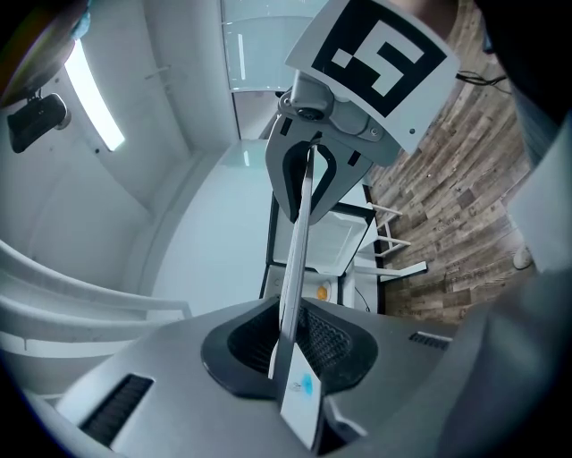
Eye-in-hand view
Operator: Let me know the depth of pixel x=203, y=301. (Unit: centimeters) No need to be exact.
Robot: Roughly 102 cm from the viewpoint.
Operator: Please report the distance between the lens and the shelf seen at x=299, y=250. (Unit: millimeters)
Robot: Close to 107 mm.
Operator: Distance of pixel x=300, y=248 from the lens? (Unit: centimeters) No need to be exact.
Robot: I'd estimate 11 cm.
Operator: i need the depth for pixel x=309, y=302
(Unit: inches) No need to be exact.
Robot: 4 in, roughly.
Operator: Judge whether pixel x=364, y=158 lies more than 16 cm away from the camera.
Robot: No
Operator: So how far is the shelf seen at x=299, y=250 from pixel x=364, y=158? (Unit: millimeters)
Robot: The distance is about 96 mm.
